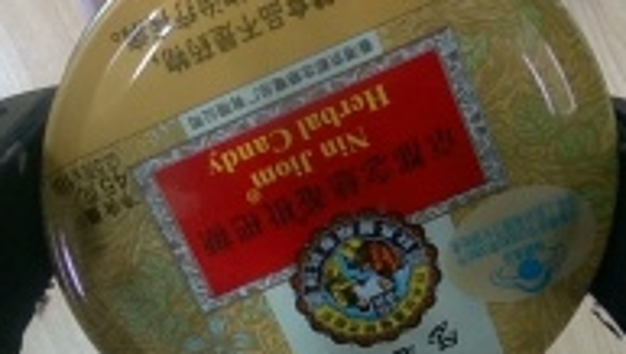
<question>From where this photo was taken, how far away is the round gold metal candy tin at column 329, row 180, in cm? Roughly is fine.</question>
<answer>8 cm</answer>
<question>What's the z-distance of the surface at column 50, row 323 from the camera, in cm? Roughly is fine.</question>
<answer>27 cm</answer>
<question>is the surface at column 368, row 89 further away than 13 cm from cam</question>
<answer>nope</answer>
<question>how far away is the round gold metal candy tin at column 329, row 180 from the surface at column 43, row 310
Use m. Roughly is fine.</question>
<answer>0.22 m</answer>
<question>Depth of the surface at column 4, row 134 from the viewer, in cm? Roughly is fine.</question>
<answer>8 cm</answer>
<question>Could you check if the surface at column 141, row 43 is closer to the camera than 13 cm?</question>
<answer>yep</answer>
